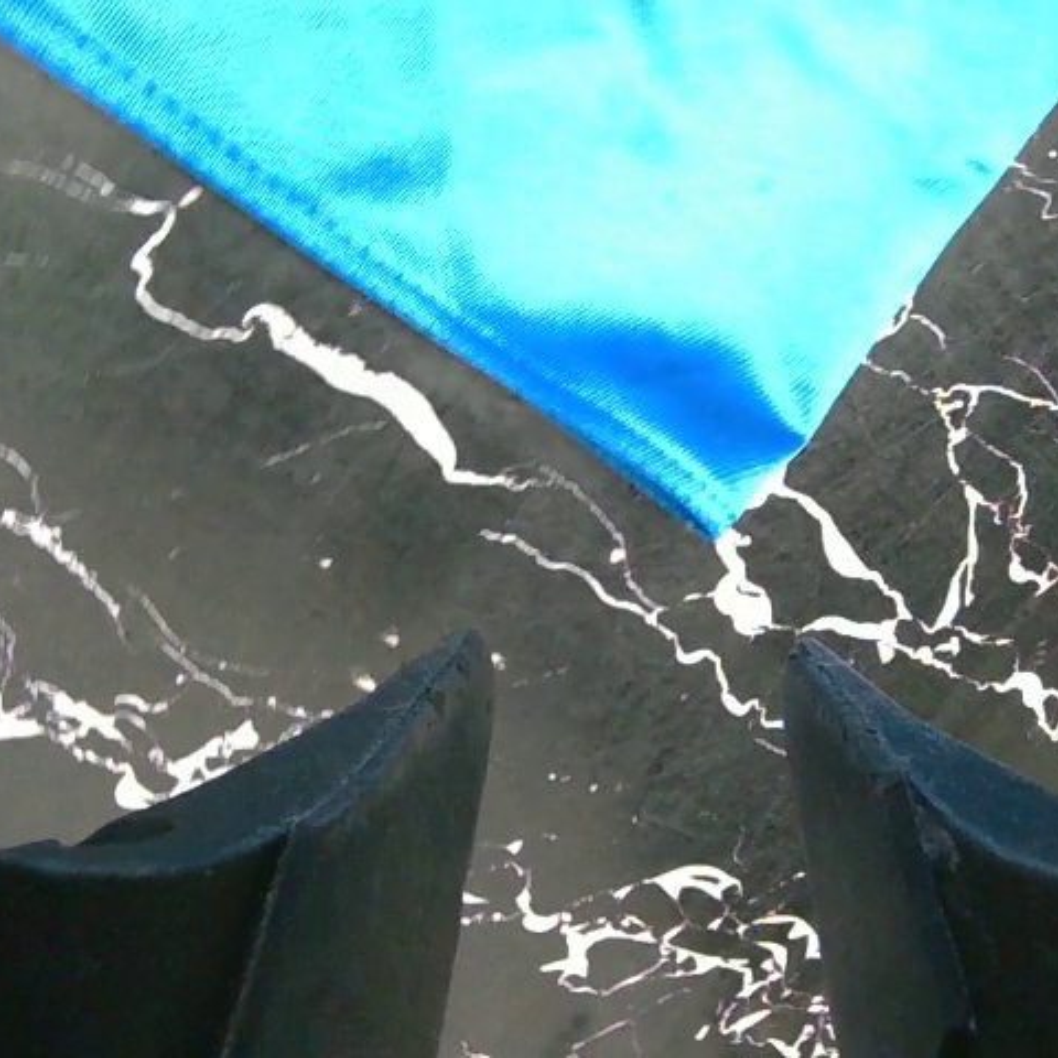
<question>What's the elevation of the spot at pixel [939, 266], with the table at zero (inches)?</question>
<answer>around 0 inches</answer>
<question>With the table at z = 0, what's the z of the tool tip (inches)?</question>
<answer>around 3 inches</answer>
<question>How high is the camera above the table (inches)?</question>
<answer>around 7 inches</answer>
